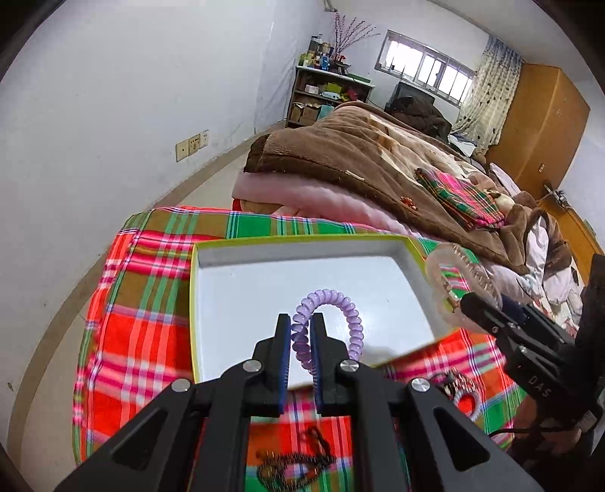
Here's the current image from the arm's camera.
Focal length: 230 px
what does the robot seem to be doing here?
handling a coiled purple band
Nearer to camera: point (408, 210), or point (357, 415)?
Point (357, 415).
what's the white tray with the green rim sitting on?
it's sitting on a colorful plaid cloth.
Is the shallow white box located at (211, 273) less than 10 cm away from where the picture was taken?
No.
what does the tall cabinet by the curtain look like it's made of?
it looks like it's made of wood.
